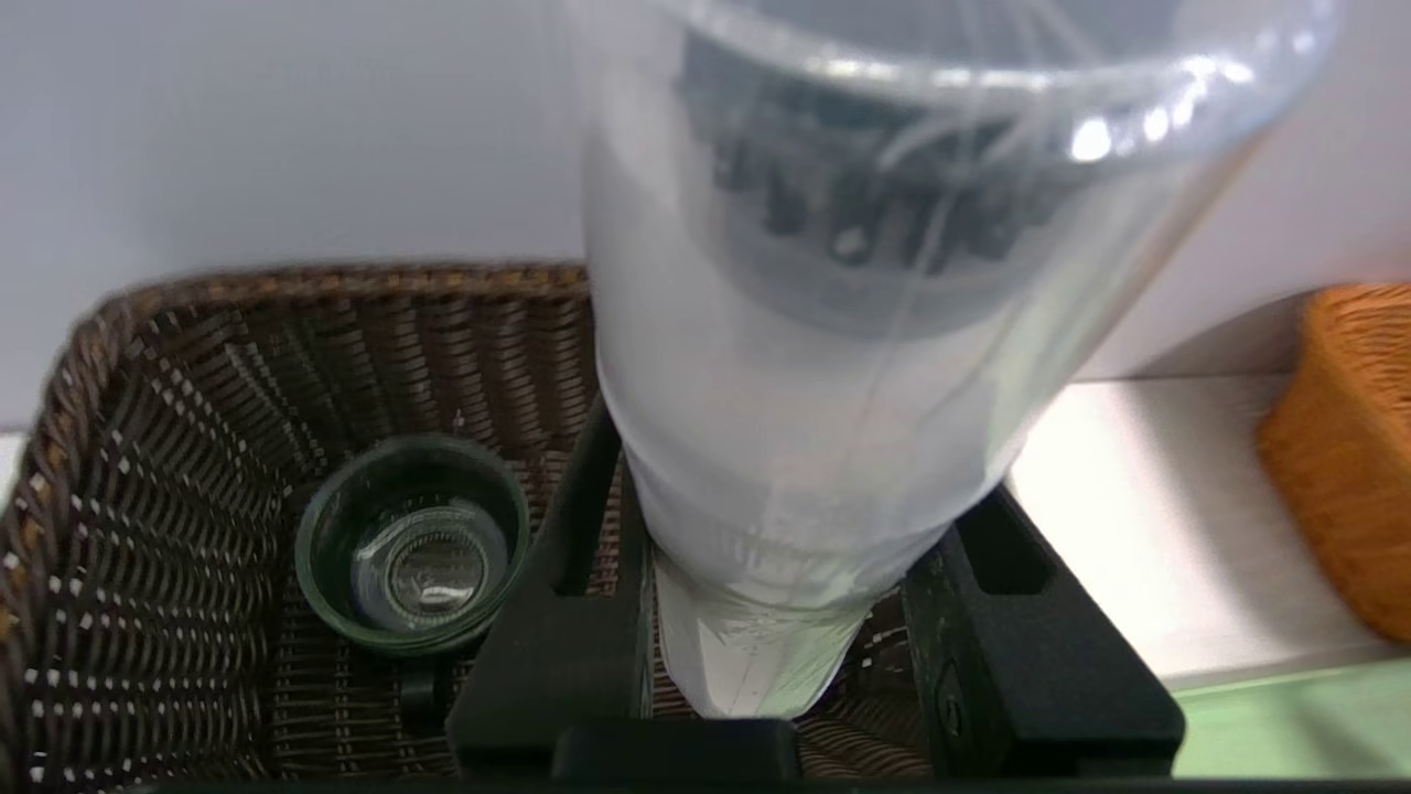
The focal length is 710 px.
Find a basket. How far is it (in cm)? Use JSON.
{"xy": [1335, 431], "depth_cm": 33.1}
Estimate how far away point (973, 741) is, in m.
0.097
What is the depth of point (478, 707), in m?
0.091
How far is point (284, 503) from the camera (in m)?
0.300
